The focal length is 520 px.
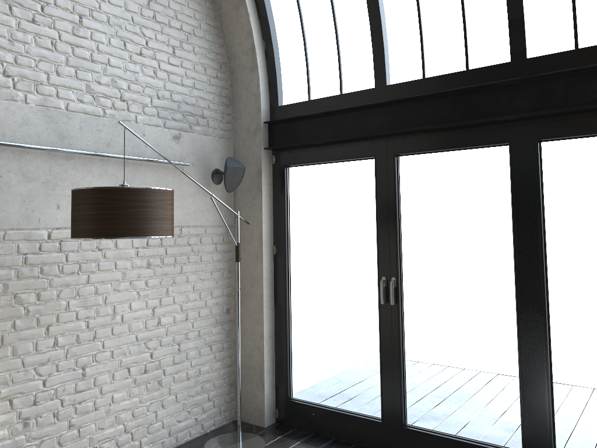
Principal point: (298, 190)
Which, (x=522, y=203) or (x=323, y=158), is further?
(x=323, y=158)

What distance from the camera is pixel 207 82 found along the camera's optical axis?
4.53m

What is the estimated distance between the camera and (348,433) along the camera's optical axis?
160 inches

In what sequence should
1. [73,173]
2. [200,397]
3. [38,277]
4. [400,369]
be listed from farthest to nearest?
1. [200,397]
2. [400,369]
3. [73,173]
4. [38,277]

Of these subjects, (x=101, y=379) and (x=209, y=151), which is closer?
(x=101, y=379)

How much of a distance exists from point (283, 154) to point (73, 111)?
5.80 ft

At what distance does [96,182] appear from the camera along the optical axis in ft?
11.9

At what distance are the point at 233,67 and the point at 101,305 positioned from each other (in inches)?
93.3

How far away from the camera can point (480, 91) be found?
3.53 m

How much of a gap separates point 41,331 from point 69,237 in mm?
611

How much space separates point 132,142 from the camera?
387 cm

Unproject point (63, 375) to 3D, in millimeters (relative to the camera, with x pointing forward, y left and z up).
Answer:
(3349, 1527, -1204)

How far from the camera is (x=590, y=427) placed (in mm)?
4284

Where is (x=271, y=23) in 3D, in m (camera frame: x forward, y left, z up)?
(4.60, 0.24, 1.49)

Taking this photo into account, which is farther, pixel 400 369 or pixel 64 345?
pixel 400 369

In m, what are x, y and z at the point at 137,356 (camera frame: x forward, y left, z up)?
(3.81, 1.19, -1.23)

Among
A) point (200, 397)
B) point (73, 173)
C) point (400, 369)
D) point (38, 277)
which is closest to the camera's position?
point (38, 277)

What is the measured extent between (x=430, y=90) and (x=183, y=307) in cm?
256

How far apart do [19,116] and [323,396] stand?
3756 millimetres

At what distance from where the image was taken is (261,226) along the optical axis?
4516 mm

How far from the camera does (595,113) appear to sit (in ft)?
10.4

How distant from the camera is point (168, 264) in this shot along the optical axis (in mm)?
4086

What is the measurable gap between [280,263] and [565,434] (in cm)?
269
